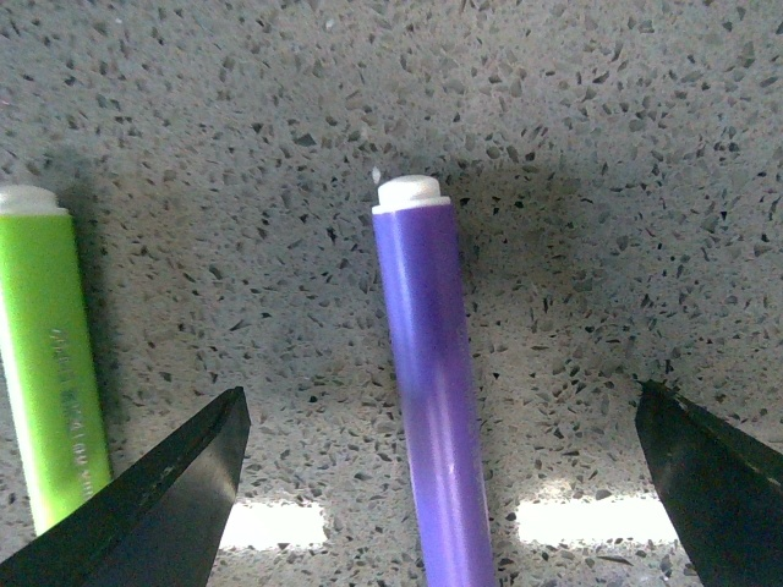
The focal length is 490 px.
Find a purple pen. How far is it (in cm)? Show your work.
Pixel: (434, 391)
Endpoints: (399, 388), (472, 378)
Apparent size = sqrt((472 - 399)^2 + (388 - 378)^2) = 74 px
True size: about 1.5 cm
Distance = focal length * true size / apparent size = 490 * 1.5 / 74 = 9.9 cm
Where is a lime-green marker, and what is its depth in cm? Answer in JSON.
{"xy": [53, 355], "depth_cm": 10.1}
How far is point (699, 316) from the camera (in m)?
0.106
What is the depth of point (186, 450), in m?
0.077
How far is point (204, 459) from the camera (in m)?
0.083
